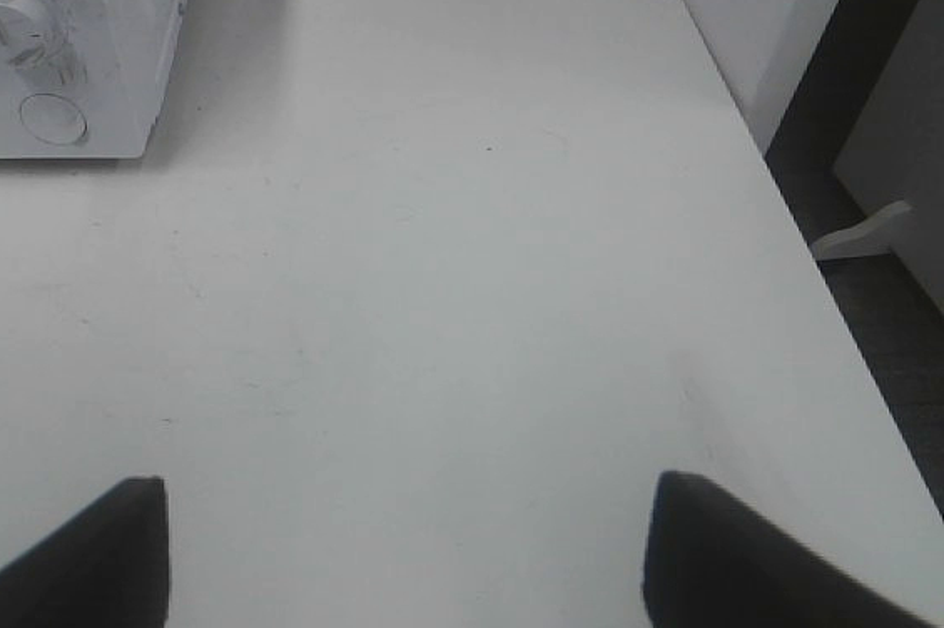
> How far sideways must you move the gripper to be aligned with the round button at column 54, row 121?
Left: 19.7 cm.
> Is the gripper going to be short of the microwave at column 20, row 54 even after moving 58 cm in the direction it points?
No.
> Do we move right or left to line up with the microwave at column 20, row 54?
Left.
> How far does the TCP still need to travel forward to reach the level of the round button at column 54, row 121?
39.7 cm.
